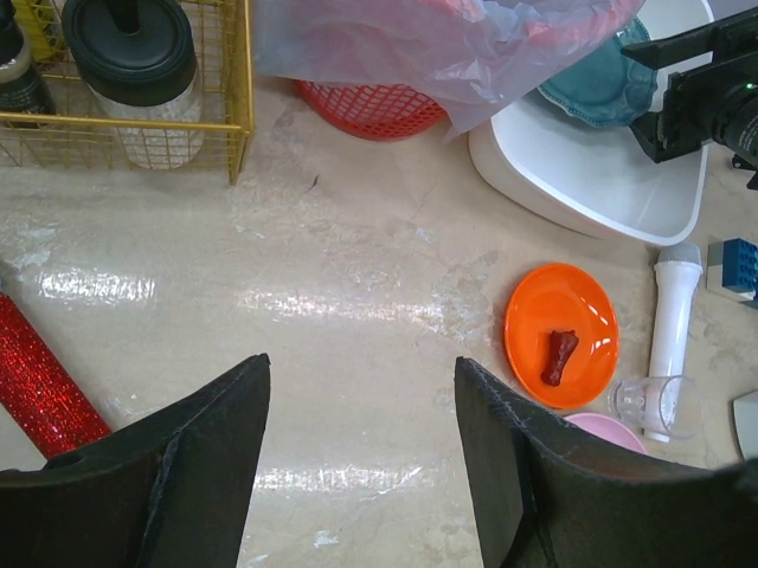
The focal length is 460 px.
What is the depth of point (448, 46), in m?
0.248
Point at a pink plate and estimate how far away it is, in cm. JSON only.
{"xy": [614, 426], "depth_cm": 49.1}
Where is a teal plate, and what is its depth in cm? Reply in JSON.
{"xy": [606, 89], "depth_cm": 50.8}
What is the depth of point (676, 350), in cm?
52.0
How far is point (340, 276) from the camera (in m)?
0.421
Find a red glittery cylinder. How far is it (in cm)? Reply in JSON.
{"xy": [40, 395], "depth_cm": 29.5}
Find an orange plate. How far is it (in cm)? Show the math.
Pixel: (559, 298)
Edge pixels: (561, 264), (561, 408)
Size in pixels = 408 − 264 = 144 px
True size ≈ 15.2 cm
Distance from the camera = focal length × true size / size in pixels = 460 × 15.2 / 144 = 48.6 cm
